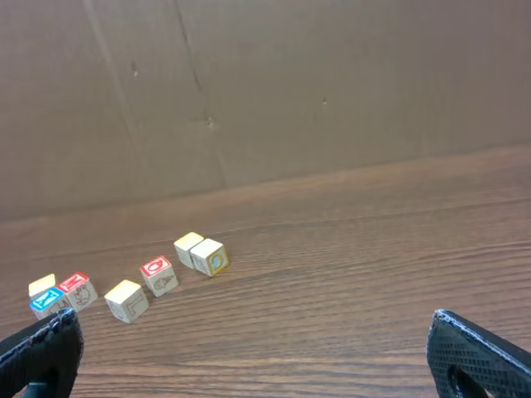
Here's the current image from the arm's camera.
In camera terms, the target is the red-edged block at (x=76, y=286): what left/right, up/down and forward/back move should the pale block at (x=126, y=299) make to get there? Answer in cm.

Left: 7.3cm, up: 0.2cm, forward: 4.0cm

Does the pale block at (x=126, y=299) come in wider than 9.4cm?

No

